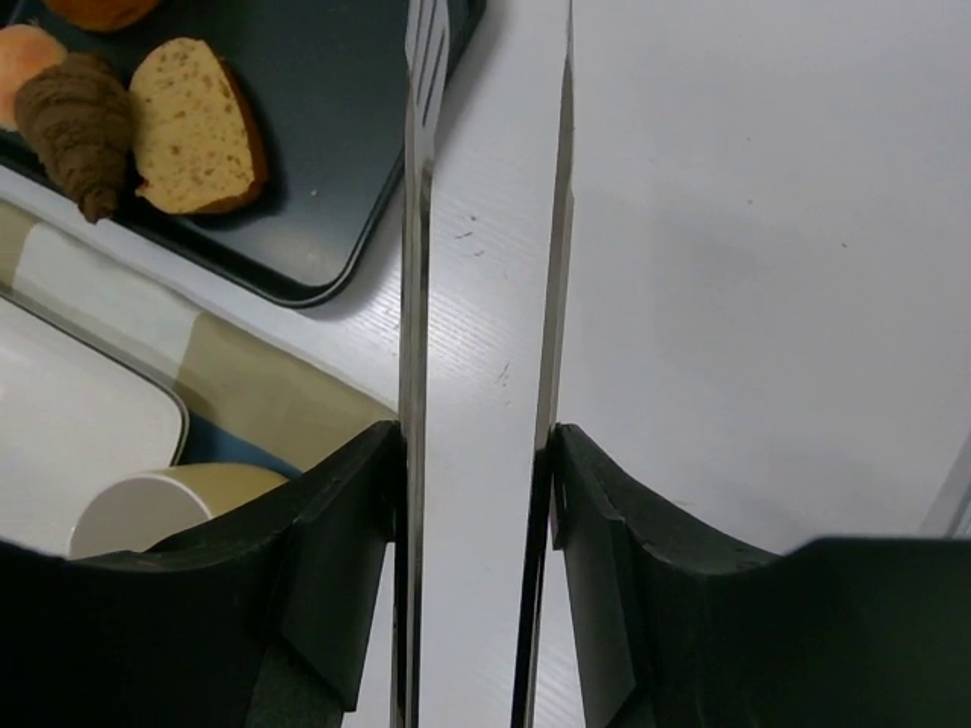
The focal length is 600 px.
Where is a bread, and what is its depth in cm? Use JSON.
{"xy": [201, 160], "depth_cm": 35.6}
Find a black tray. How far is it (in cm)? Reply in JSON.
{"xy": [319, 64], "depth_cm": 37.5}
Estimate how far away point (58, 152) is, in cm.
33.5
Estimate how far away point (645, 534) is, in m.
0.080
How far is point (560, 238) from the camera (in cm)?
34.0
